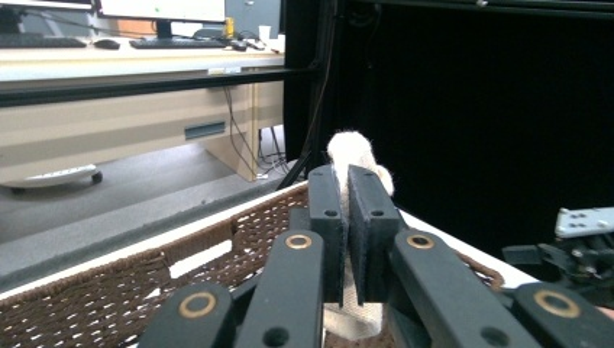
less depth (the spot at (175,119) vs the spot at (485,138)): The spot at (485,138).
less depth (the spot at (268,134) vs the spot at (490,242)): The spot at (490,242).
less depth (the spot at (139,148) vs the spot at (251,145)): The spot at (139,148).
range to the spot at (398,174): 1.56 m.
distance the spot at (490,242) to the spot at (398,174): 0.49 m.
